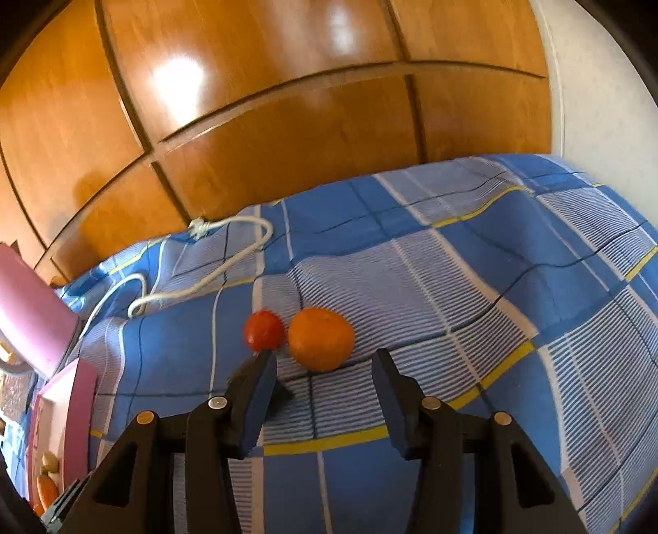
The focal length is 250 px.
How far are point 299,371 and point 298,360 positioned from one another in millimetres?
18

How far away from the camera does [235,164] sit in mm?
316

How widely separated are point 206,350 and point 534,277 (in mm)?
250

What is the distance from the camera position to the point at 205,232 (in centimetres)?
34.7

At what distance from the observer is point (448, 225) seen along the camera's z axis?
0.22m

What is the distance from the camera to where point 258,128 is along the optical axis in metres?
0.29

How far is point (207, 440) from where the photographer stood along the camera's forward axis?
56mm

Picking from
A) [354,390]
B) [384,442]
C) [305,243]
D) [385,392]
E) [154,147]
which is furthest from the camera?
[154,147]

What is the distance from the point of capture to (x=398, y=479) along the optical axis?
9.3cm

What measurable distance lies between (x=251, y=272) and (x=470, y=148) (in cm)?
40.8

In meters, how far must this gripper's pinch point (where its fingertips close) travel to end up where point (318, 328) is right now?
0.02

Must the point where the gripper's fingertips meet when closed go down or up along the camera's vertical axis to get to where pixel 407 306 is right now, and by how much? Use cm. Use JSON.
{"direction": "up", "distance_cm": 2.2}

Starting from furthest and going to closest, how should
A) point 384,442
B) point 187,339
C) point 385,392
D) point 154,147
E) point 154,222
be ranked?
point 154,222 > point 154,147 > point 187,339 > point 384,442 > point 385,392

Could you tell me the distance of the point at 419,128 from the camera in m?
0.31

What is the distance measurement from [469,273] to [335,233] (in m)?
0.13

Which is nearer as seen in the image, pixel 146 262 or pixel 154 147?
pixel 154 147

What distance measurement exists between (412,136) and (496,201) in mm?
184

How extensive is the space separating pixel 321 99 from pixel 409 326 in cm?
30.9

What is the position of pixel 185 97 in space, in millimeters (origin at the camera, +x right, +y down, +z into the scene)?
(-187, -256, 232)

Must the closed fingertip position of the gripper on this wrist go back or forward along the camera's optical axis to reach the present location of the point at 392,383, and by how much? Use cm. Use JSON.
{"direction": "back", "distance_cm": 4.3}

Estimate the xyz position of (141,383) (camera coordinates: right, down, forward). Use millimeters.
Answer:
(-169, 90, 176)

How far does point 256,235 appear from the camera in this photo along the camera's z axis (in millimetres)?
281

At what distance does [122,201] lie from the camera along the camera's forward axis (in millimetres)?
302

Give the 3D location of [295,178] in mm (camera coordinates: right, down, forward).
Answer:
(-42, -159, 345)

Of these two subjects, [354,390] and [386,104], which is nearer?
[354,390]

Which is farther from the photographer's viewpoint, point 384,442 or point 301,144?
point 301,144

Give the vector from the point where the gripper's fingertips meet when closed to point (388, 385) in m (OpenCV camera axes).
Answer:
(0.023, 0.000, -0.042)
